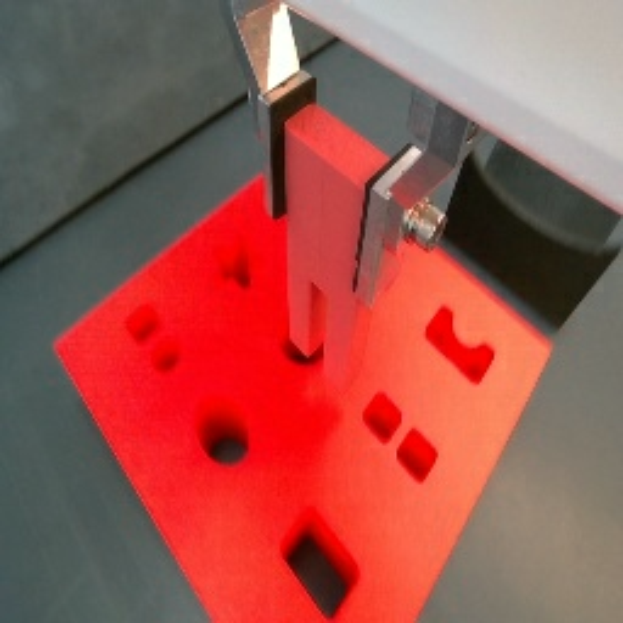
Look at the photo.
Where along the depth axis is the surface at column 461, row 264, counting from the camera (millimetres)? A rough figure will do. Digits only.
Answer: 349
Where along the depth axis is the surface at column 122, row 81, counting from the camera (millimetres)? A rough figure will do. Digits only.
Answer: 366
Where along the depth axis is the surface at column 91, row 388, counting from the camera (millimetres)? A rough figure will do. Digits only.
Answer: 223
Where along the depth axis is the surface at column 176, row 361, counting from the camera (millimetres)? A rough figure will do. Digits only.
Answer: 249
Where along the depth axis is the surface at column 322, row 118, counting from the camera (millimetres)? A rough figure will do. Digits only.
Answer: 130
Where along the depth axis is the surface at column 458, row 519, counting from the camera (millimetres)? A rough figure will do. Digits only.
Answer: 199
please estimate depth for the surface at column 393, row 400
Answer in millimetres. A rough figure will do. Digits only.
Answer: 227
